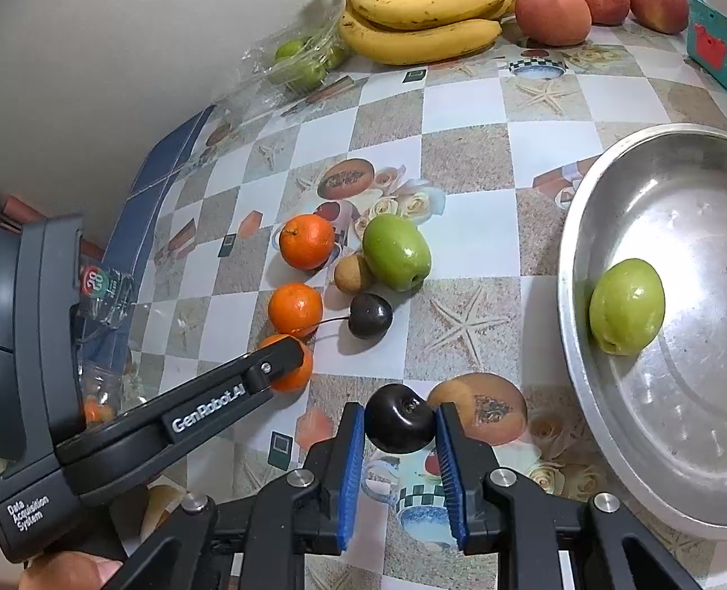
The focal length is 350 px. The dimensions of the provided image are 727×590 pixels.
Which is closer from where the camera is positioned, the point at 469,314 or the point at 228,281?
the point at 469,314

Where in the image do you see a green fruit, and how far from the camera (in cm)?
[627,306], 11.9 cm

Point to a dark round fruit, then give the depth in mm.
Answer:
(401,417), 112 mm

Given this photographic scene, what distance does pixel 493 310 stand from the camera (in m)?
0.181

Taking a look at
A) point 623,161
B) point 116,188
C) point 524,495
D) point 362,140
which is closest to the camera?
point 524,495

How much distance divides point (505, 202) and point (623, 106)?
13.4 cm

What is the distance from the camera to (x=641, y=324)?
0.114m

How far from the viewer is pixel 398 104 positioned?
10.62 inches

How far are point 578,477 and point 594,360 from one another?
0.060 metres

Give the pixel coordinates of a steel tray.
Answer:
(700, 444)

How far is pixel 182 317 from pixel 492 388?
0.296 metres

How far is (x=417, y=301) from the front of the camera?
0.205m

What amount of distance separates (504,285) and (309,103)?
0.292 meters

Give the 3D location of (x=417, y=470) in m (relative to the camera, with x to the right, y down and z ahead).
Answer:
(0.028, 0.094, 0.169)

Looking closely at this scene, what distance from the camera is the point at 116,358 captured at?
0.383 meters

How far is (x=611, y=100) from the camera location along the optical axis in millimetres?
181

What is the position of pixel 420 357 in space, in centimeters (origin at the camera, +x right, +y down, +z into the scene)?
(3.2, 3.5, 19.2)

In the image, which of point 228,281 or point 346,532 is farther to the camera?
point 228,281

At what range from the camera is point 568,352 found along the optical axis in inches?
5.01

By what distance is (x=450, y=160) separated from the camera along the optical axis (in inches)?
8.94
